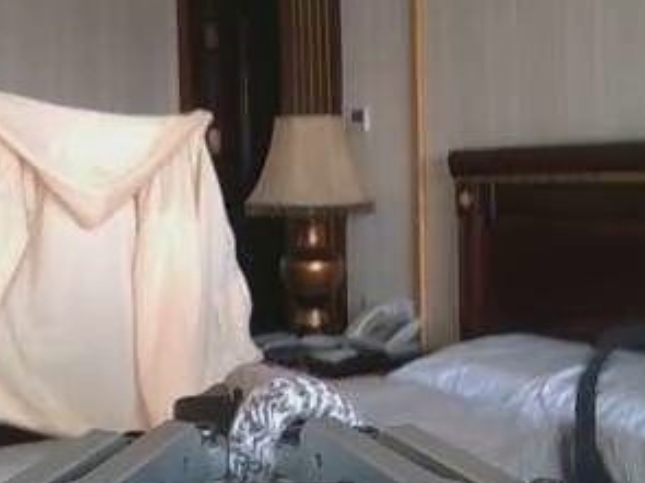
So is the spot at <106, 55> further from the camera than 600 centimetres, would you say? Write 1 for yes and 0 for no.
0
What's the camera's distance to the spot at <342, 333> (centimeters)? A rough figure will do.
297
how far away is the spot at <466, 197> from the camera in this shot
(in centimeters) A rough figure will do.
260
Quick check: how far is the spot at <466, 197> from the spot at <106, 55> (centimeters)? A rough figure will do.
197
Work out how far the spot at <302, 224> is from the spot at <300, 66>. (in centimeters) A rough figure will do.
69
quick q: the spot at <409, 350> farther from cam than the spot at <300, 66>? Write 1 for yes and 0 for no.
0
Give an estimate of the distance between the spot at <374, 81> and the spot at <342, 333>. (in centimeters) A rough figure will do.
86
